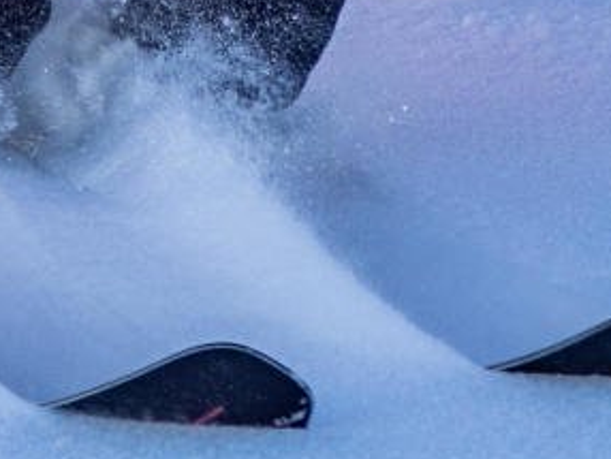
If I'm looking through this camera, how far away is the ski at (201, 391)?
Options: 0.39 m | 0.82 m | 1.73 m
1.73 m

